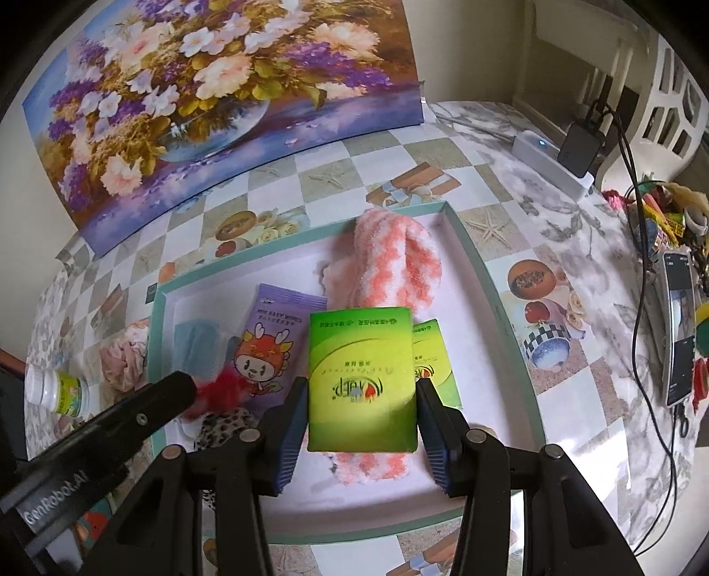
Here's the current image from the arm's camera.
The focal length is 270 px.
How far away does the spot at [547, 433] sit from the point where this was shot? Reply in plain English.
The spot at [547, 433] is at a depth of 157 mm.

What distance separates the spot at [525, 426] from the spot at [368, 493]? Reply in plain English.
The 3D distance between the spot at [525, 426] and the spot at [368, 493] comes to 120 mm.

If I'm looking through this camera, how far away is the spot at [419, 386]? Reply in plain English.
From where the picture was taken, the spot at [419, 386] is about 106 mm away.

Need the farther of the spot at [349, 205] and the spot at [447, 454] from the camera. Reply in plain English.
Seen from the camera, of the spot at [349, 205] and the spot at [447, 454] the further one is the spot at [349, 205].

Please tell me the depth of the spot at [525, 426] as seen from the camera. Reply in plain English.
In camera coordinates, the spot at [525, 426] has a depth of 153 mm.

